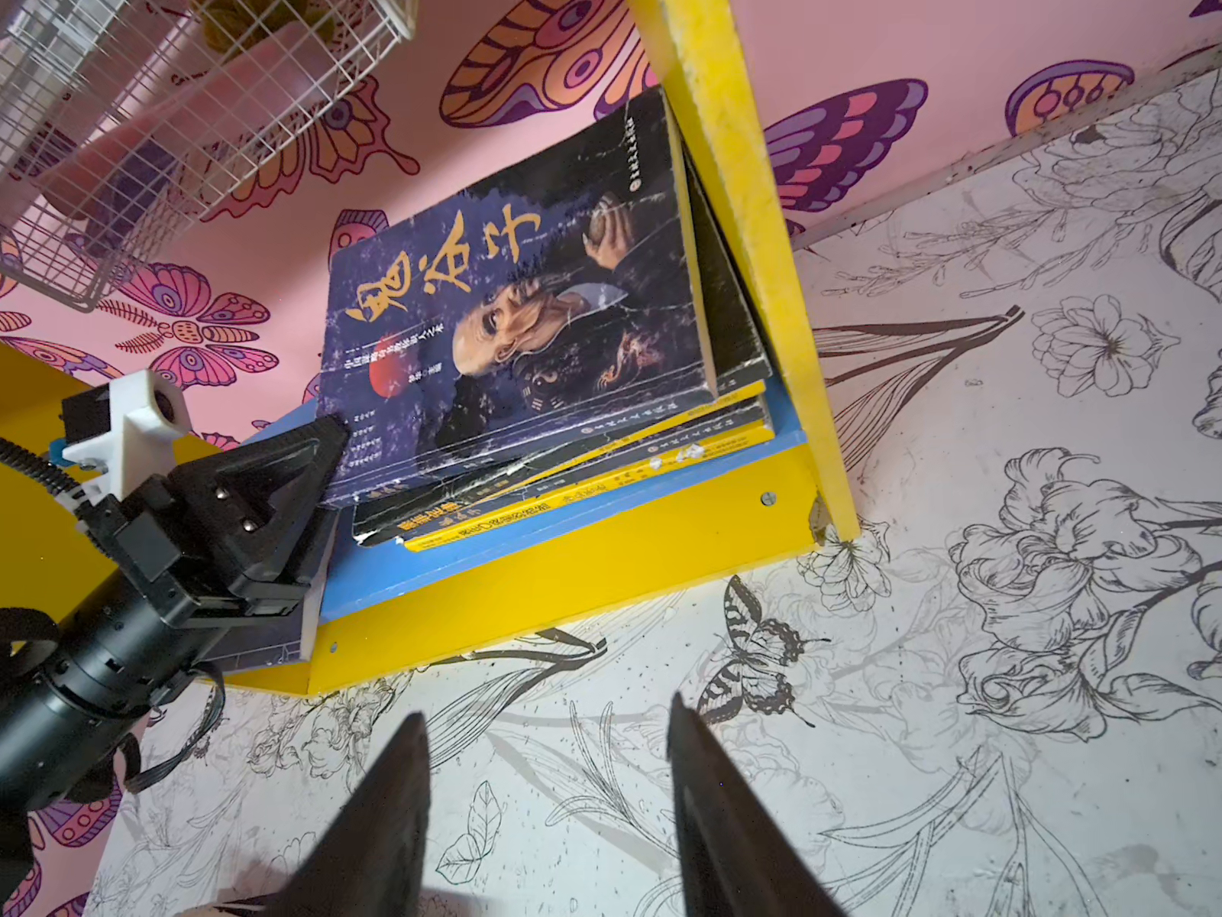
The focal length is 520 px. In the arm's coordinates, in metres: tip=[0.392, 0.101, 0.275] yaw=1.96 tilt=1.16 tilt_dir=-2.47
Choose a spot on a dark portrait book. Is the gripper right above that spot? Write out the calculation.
Dark portrait book: at (516, 326)
Going straight down, the gripper lands at: (809, 794)
Offset right in the image ≈ -0.038 m
Offset up in the image ≈ 0.158 m
Image right, in the arm's axes = (cos(yaw), sin(yaw)) = (cos(1.96), sin(1.96)) = (-0.379, 0.925)
Image up, in the arm's axes = (-sin(yaw), cos(yaw)) = (-0.925, -0.379)
Move = offset right * image right + offset up * image up = -0.038 * (-0.379, 0.925) + 0.158 * (-0.925, -0.379) = (-0.132, -0.095) m
Target = tip + move = (0.392, 0.101) + (-0.132, -0.095) = (0.260, 0.006) m
Distance to move = sqrt((-0.132)^2 + (-0.095)^2) = 0.163 m
Lined up (within 0.02 m)? 0.163 >= 0.02, so no
